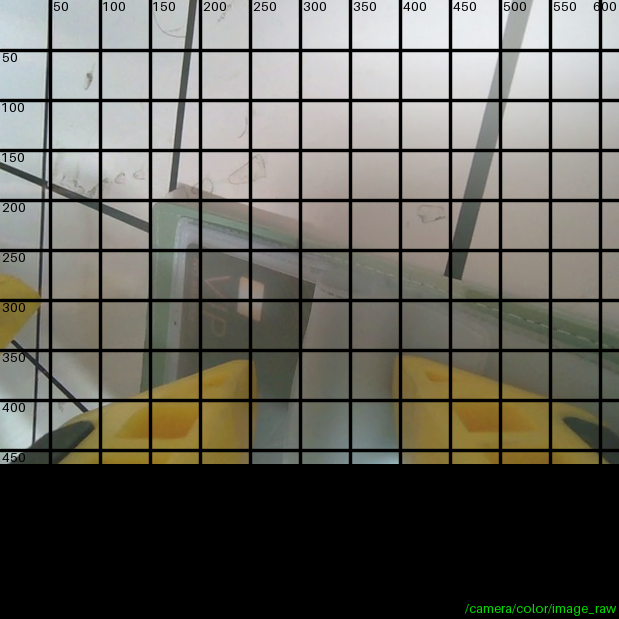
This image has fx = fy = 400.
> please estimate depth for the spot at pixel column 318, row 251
around 104 mm
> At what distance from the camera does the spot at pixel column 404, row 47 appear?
around 92 mm
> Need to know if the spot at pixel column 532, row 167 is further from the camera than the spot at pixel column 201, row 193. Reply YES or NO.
NO
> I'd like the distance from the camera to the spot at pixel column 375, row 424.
around 95 mm
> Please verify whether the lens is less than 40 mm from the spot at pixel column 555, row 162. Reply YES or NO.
NO
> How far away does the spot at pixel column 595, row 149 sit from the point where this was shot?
around 73 mm
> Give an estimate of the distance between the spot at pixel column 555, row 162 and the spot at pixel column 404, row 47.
around 42 mm
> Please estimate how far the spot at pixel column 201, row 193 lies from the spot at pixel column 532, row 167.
around 97 mm
